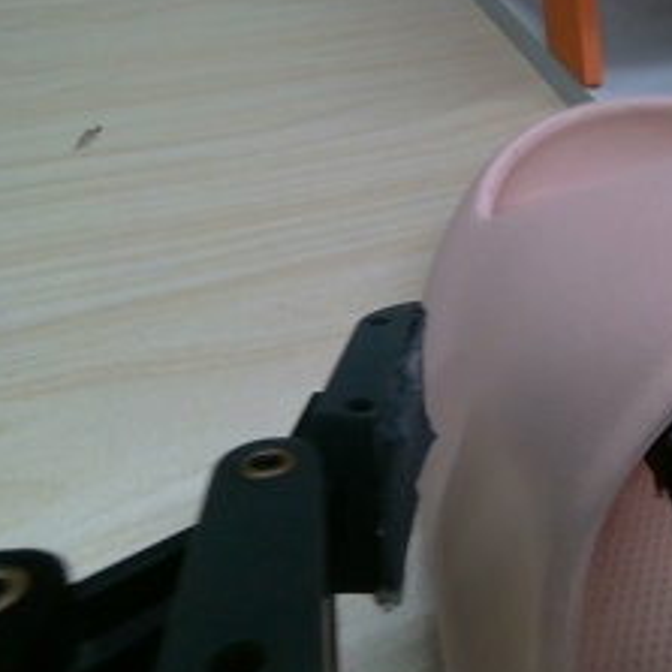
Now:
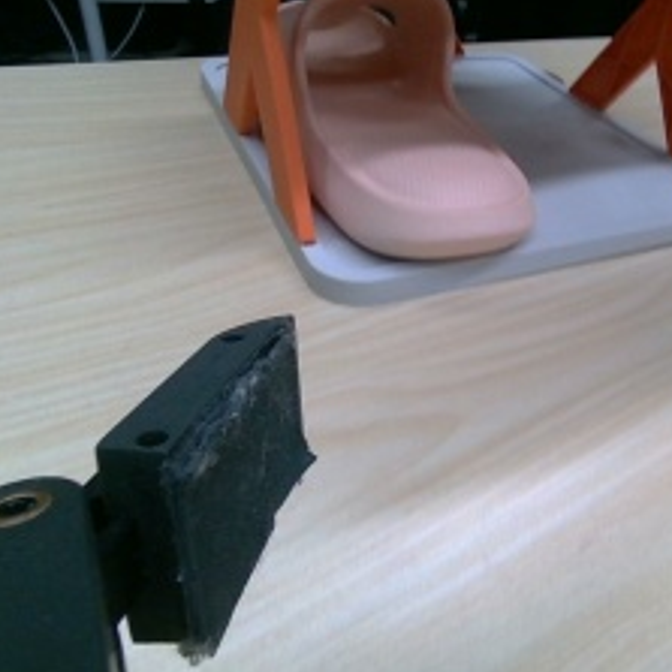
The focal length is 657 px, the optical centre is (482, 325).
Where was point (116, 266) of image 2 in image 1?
[396, 107]
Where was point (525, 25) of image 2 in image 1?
out of view
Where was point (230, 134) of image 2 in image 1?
out of view
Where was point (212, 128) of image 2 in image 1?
out of view
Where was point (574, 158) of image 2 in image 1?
out of view
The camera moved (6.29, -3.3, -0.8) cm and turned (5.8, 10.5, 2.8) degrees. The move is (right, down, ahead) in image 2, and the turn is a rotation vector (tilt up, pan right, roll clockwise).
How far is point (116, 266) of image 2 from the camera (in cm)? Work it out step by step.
Match in image 1: (396, 107)
Lens distortion: small
With the camera's turn undone = (396, 107) rotated by (-5.8, -10.5, -2.8) degrees = (264, 179)
Disparity in x = 264 − 116 = 148 px
Pixels from centre = 264 − 482 = -218 px
Depth = (focal length × move right − pixels from centre × move ahead) ÷ disparity = (657 × 6.29 − (-218) × (-0.8)) ÷ 148 = (4132.53 − 174.4) ÷ 148 = 3958.13 ÷ 148 = 26.7 cm
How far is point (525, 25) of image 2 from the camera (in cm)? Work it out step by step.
Match in image 1: out of view, so can't triangulate
Depth by eye ≈ 154.5 cm
